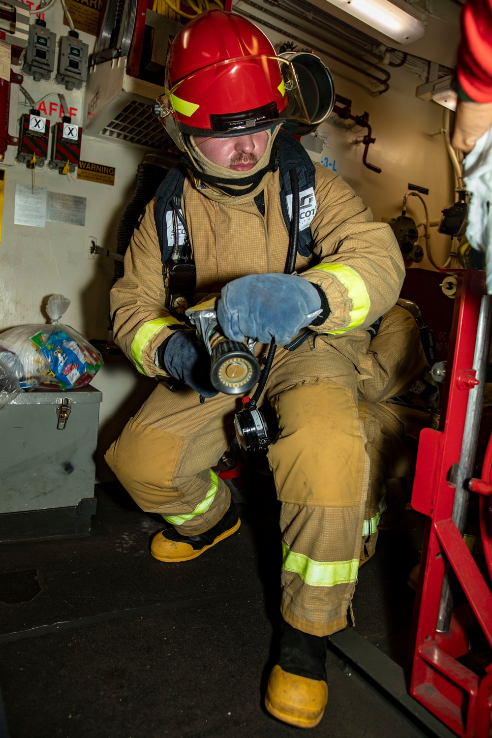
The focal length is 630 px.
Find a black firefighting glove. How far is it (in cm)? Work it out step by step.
Pixel: (187, 361)
Endpoints: (169, 336), (212, 396)
Apparent span = √((212 − 169)² + (396 − 336)²) = 74 px
True span ≈ 17.3 cm
Depth = focal length × true span ÷ apparent span = 630 × 17.3 ÷ 74 = 147.3 cm
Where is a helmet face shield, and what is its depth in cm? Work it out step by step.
Pixel: (228, 103)
Endpoints: (160, 116), (298, 85)
Apparent span = √((298 − 160)² + (116 − 85)²) = 141 px
True span ≈ 34.7 cm
Depth = focal length × true span ÷ apparent span = 630 × 34.7 ÷ 141 = 155.0 cm
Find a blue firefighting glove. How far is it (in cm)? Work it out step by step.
Pixel: (267, 307)
Endpoints: (217, 313), (321, 301)
Apparent span = √((321 − 217)² + (313 − 301)²) = 105 px
True span ≈ 20.2 cm
Depth = focal length × true span ÷ apparent span = 630 × 20.2 ÷ 105 = 121.2 cm
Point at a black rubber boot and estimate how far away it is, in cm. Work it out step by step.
Pixel: (298, 680)
Endpoints: (295, 724), (301, 631)
Apparent span = √((301 − 295)² + (724 − 631)²) = 93 px
True span ≈ 18.5 cm
Depth = focal length × true span ÷ apparent span = 630 × 18.5 ÷ 93 = 125.3 cm
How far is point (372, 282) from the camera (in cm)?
138.7
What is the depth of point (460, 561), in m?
1.17
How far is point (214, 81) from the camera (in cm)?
152.3
